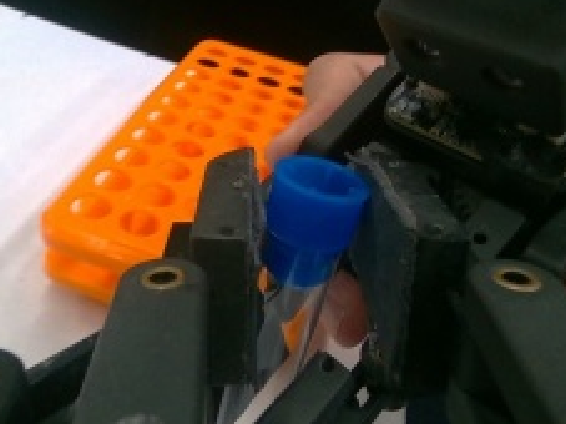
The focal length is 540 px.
depth to the spot at [322, 26]: 102.3 cm
depth to the spot at [173, 115]: 30.9 cm
depth to the spot at [484, 233]: 12.2 cm
depth to the spot at [105, 258]: 22.0 cm
depth to the spot at [392, 120]: 13.9 cm
